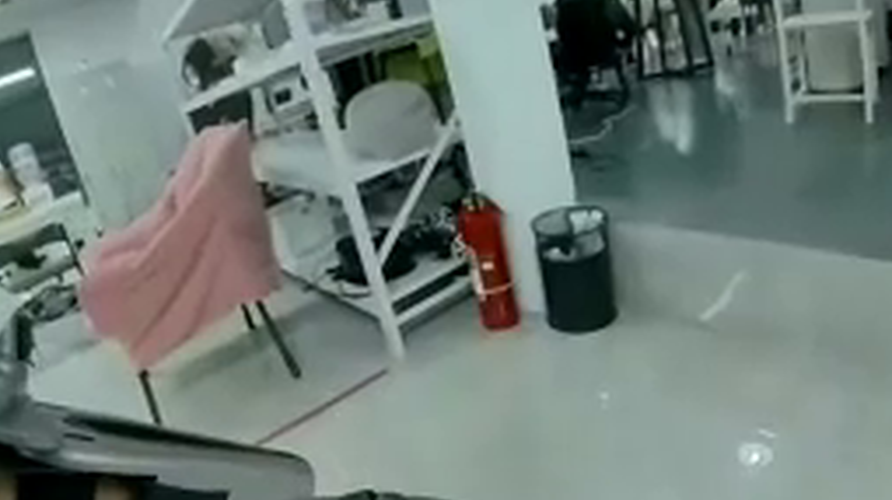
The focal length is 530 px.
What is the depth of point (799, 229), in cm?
112.4
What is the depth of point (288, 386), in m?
1.71
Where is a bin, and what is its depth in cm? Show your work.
Position in the image: (571, 239)
Edges: (570, 207), (578, 329)
Apparent size = √((578 − 570)² + (329 − 207)²) = 122 px
Actual size ≈ 37.5 cm
Distance = focal length × actual size / apparent size = 530 × 37.5 / 122 = 162.9 cm
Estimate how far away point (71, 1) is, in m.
4.58
